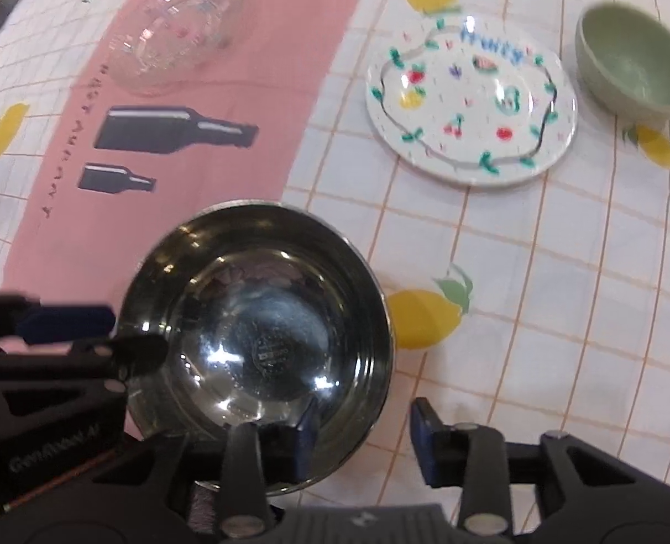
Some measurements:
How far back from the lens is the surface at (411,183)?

267 millimeters.

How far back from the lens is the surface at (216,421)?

188 millimeters.

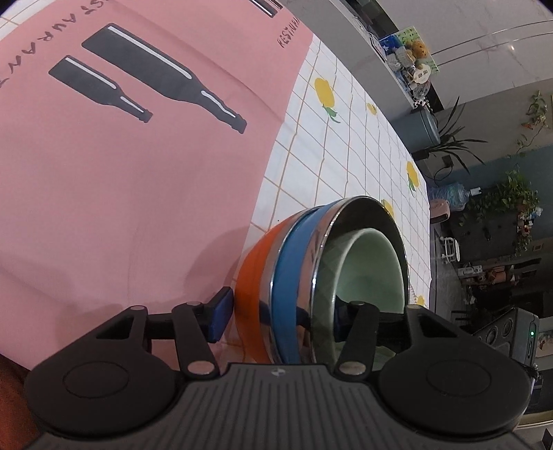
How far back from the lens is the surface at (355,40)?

1109 millimeters.

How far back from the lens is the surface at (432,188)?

2326 millimeters.

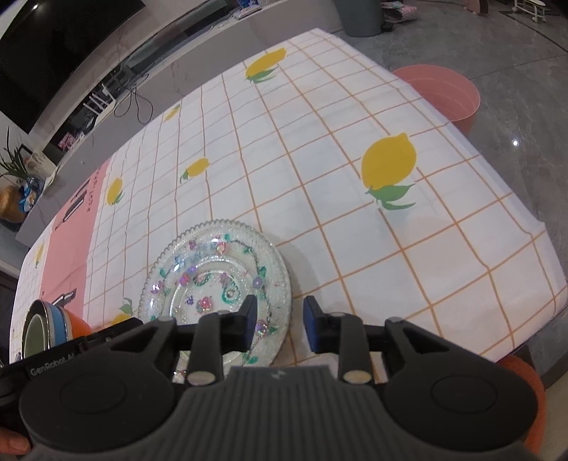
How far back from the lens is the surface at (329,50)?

346 millimeters.

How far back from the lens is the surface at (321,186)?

236 millimeters.

